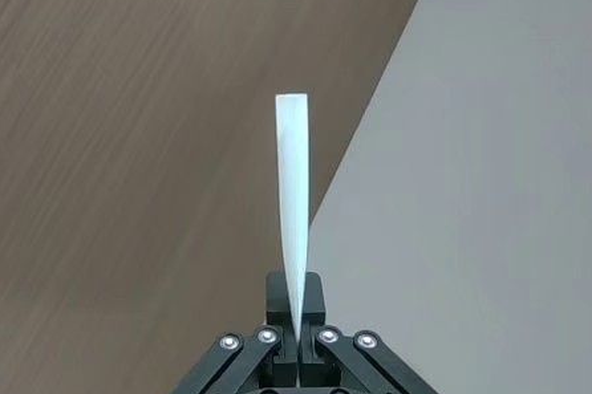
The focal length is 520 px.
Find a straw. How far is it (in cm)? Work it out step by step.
Location: (291, 199)
Edges: (292, 93), (292, 317)
Apparent size = 317 - 93 = 224 px
Real size ≈ 6.9 cm
Distance = focal length * real size / apparent size = 520 * 6.9 / 224 = 16.0 cm
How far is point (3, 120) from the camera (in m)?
0.295
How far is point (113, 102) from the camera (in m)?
0.360
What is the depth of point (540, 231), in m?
0.622
